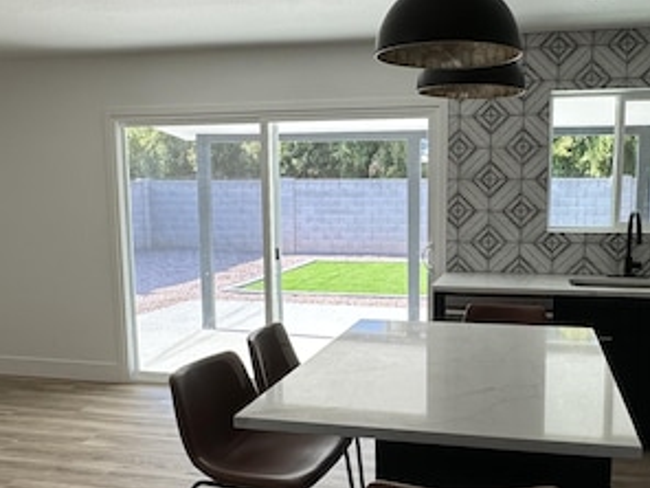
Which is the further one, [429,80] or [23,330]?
[23,330]

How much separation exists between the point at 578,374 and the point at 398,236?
3.02m

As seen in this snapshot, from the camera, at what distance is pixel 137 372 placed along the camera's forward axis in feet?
17.6

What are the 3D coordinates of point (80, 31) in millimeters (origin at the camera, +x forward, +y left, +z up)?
(4428, 1516, 1320)

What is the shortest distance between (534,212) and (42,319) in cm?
393

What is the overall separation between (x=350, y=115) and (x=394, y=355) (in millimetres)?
2649

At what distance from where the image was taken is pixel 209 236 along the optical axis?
523 centimetres

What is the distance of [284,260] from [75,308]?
1.74 m

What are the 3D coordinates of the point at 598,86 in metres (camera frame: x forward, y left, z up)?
(4.16, -1.76, 1.00)

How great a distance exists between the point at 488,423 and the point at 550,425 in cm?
15

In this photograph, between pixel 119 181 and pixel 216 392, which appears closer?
pixel 216 392

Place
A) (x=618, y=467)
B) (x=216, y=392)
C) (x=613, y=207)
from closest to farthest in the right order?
(x=216, y=392) → (x=618, y=467) → (x=613, y=207)

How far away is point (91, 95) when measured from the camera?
5.27m

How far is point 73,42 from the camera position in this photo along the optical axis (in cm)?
478

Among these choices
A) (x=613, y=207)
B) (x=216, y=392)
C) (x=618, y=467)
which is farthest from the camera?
(x=613, y=207)

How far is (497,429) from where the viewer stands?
5.01ft

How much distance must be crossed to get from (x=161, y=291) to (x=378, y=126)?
7.20 ft

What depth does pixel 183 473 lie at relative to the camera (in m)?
3.56

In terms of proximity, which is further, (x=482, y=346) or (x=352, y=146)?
(x=352, y=146)

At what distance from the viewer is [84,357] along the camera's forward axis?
5447 mm

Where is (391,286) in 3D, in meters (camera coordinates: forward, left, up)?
(5.13, -0.54, -0.34)

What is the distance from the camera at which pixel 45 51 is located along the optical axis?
5.12m

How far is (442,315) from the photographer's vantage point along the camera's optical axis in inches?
156
